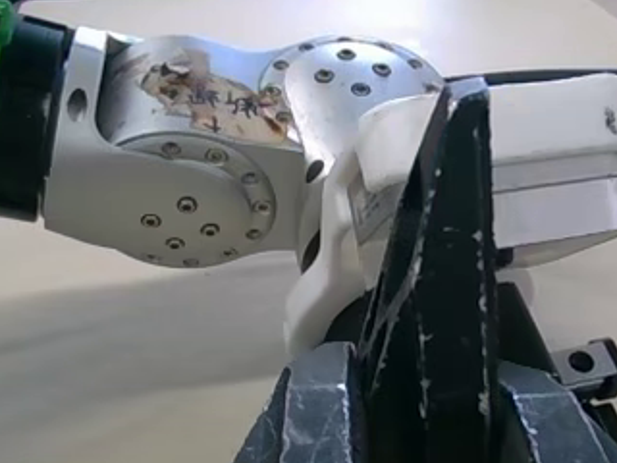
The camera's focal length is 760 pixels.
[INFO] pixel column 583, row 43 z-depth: 451 mm.
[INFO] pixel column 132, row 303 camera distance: 273 mm.
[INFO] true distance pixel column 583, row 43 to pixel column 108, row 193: 342 mm.
